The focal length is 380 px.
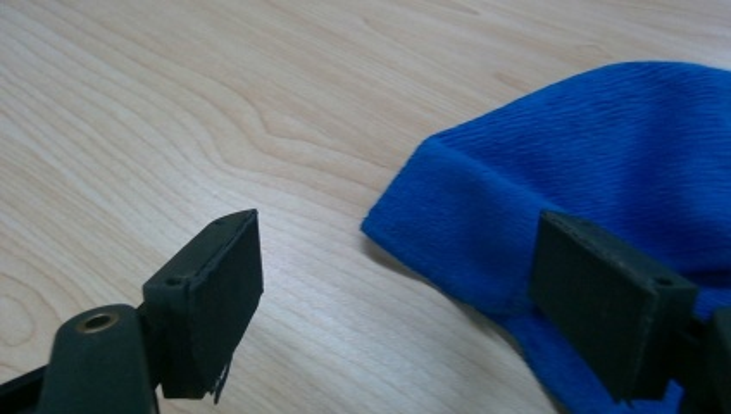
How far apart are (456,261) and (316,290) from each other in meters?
0.052

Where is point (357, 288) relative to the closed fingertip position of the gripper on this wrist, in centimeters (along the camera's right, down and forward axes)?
(-1.1, 2.4, 2.6)

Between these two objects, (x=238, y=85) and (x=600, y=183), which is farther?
(x=238, y=85)

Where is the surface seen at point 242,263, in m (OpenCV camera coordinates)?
(-0.027, 0.013, 0.084)

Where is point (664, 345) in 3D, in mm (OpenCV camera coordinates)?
(51, 24, 63)

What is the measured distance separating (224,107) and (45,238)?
0.094 meters

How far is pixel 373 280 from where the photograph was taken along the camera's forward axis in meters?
0.140

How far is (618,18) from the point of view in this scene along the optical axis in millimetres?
244

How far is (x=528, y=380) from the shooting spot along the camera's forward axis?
12.2 cm

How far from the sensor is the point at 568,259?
0.268ft

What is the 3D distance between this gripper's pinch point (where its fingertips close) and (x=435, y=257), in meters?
0.033

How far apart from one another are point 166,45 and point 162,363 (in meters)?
0.214

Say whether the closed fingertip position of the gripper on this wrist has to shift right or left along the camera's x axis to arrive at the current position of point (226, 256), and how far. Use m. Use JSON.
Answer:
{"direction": "left", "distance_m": 0.037}

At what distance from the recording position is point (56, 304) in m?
0.132

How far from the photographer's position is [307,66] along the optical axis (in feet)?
0.691

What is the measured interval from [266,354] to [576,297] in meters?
0.095

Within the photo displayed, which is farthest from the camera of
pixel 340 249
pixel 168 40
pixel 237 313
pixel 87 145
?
pixel 168 40

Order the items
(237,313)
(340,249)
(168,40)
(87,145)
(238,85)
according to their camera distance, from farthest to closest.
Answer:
(168,40)
(238,85)
(87,145)
(340,249)
(237,313)

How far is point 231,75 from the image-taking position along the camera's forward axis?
0.205m

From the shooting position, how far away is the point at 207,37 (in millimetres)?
224

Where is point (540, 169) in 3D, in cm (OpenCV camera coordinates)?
(6.6, -1.4, 14.0)

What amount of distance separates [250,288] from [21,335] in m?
0.100

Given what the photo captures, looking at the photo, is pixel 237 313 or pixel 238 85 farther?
pixel 238 85

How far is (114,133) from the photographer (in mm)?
179

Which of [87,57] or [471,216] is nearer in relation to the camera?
[471,216]

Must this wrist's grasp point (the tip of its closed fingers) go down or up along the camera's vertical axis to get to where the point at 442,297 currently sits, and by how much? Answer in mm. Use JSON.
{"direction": "down", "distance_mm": 27}

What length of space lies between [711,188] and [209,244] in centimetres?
15.5
